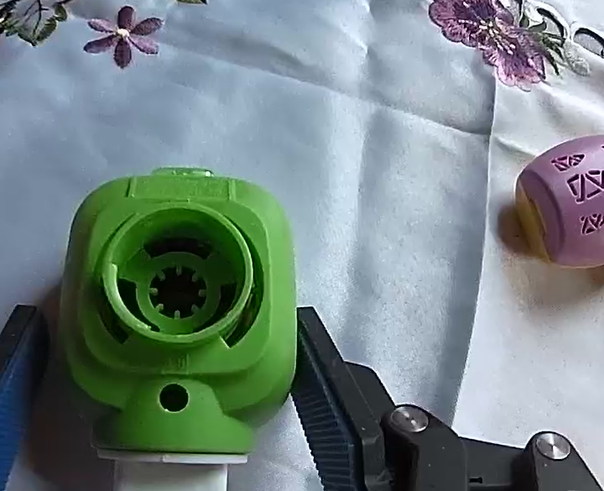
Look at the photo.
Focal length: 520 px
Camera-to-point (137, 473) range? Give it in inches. ~3.5 inches.
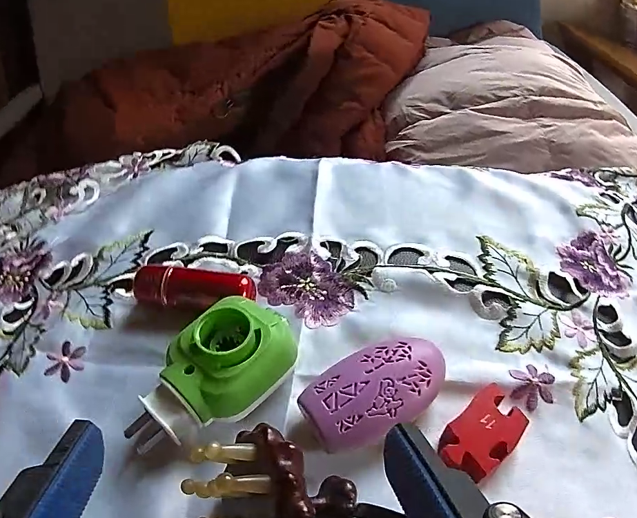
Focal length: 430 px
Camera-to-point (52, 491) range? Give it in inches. ~2.7 inches.
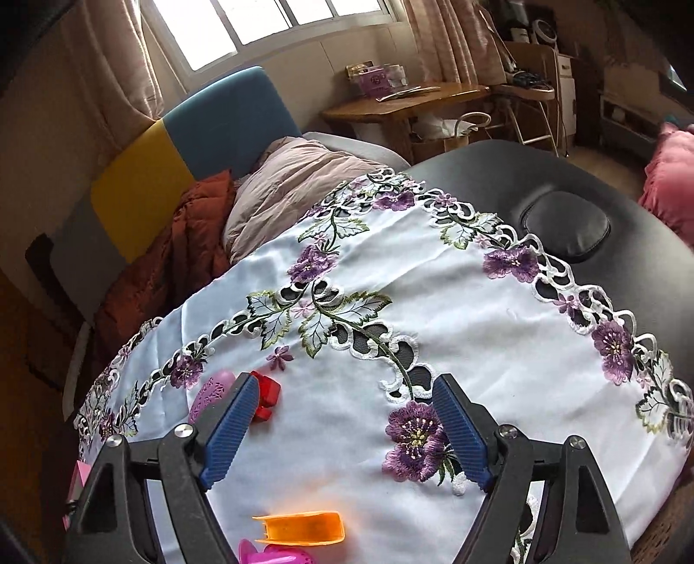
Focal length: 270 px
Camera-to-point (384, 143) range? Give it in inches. ~29.3 inches.
